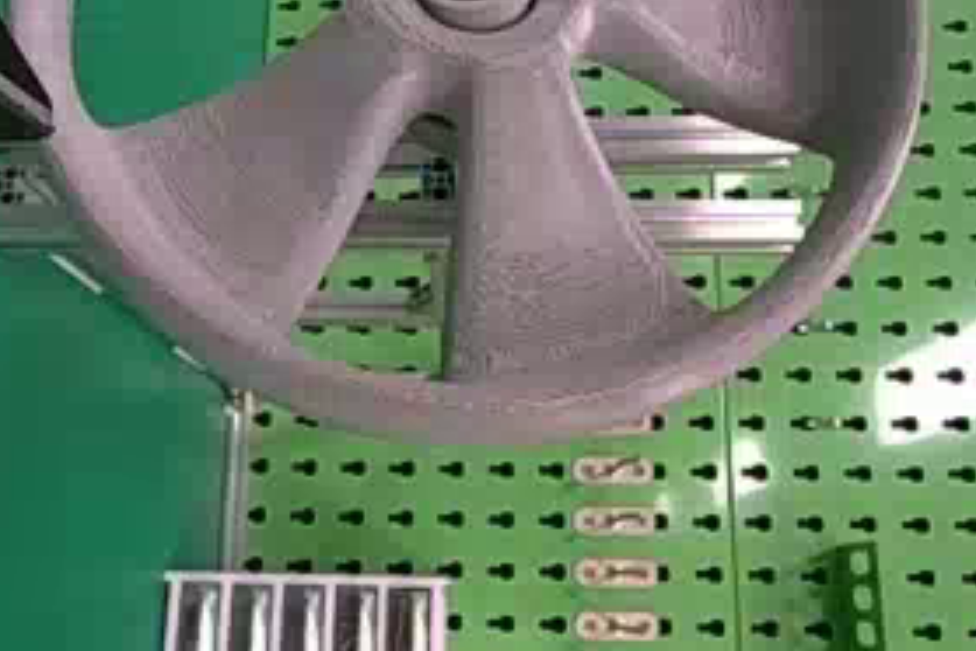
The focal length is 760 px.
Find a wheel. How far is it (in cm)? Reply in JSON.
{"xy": [218, 190], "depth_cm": 24.0}
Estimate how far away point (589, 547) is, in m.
0.736
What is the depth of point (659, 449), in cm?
75.1
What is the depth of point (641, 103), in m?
0.828
